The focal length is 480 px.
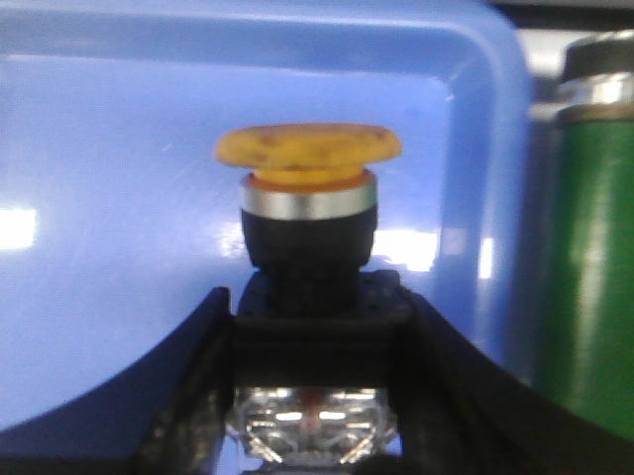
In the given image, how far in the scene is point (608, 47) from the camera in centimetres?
15.9

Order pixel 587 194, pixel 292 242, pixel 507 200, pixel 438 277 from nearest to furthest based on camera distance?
pixel 292 242 < pixel 587 194 < pixel 507 200 < pixel 438 277

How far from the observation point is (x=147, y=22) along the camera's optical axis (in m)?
0.201

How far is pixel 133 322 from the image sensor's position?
23.2cm

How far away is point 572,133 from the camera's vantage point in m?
0.160

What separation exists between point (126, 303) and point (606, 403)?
0.656ft

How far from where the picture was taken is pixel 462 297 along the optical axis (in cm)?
19.7

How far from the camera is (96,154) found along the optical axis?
231 millimetres

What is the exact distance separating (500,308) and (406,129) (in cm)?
9.0

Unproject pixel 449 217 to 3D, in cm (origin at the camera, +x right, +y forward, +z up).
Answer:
(5.7, 21.2, -0.1)

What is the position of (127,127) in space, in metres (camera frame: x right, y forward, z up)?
(-0.090, 0.230, 0.042)

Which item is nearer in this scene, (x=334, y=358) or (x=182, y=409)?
(x=182, y=409)

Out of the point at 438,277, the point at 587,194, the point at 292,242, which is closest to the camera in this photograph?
the point at 292,242

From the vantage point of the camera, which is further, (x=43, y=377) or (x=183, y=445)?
(x=43, y=377)

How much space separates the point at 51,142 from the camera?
23.1 cm

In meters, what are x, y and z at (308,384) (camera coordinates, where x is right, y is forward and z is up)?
(-0.002, 0.104, -0.036)

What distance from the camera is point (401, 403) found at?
0.106 m

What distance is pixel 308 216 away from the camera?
0.322 feet

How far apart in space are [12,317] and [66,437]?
20.4cm

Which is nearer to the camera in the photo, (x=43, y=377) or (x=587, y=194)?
(x=587, y=194)

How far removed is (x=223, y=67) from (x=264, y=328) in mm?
159

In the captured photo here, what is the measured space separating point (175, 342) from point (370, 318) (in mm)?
40
